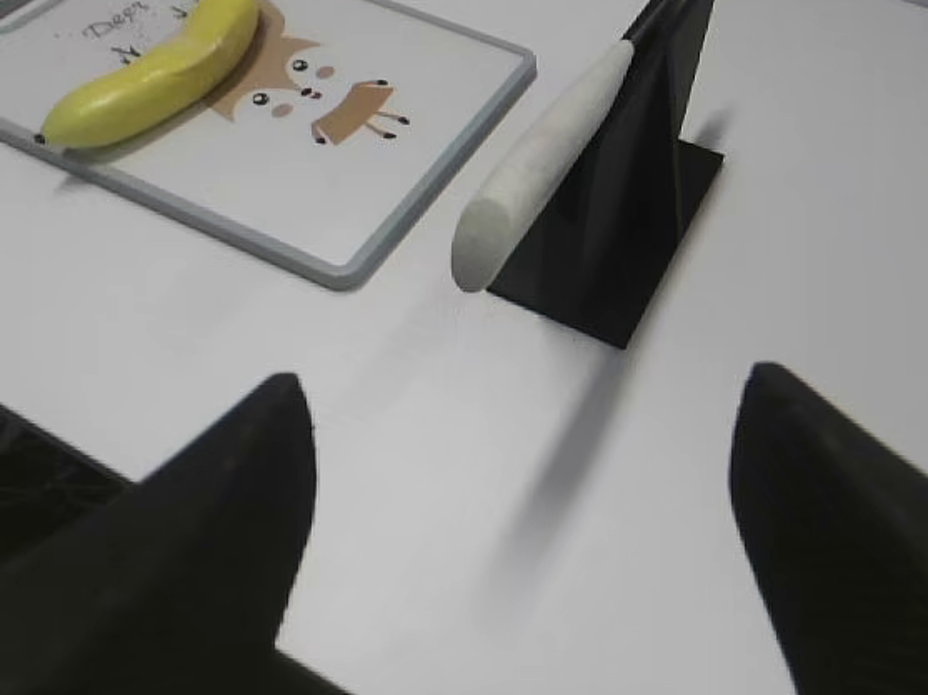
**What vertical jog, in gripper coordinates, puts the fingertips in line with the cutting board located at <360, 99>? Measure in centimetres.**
3.9 cm down.

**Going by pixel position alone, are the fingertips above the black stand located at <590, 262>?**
No.

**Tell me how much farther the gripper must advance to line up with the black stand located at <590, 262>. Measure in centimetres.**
24.3 cm.

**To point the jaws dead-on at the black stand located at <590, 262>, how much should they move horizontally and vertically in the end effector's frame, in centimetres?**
3.3 cm to the right / 8.2 cm down.

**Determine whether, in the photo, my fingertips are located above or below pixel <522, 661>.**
Above.

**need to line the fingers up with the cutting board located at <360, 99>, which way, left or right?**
Left.

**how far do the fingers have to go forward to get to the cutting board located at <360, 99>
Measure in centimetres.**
38.9 cm.

